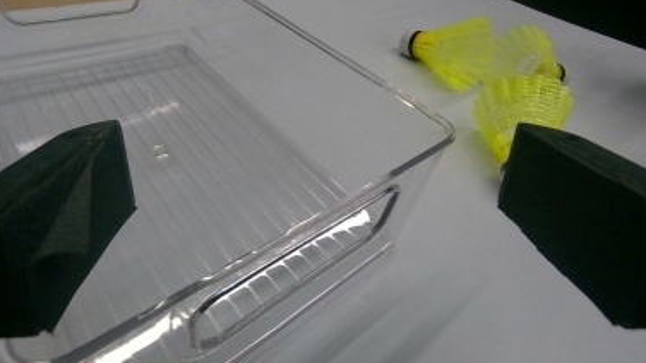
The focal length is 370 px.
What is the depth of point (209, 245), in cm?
18.5
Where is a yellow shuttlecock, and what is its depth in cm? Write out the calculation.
Position in the image: (453, 48)
Opposite edges: (444, 28), (458, 90)
Span in the image = √((458 − 444)² + (90 − 28)²) = 64 px
Actual span ≈ 5.8 cm
Distance from the camera = focal length × actual span / span in the image = 370 × 5.8 / 64 = 33.5 cm
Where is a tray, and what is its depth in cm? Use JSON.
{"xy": [283, 149], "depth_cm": 24.7}
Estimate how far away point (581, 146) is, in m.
0.075
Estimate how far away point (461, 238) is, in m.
0.212
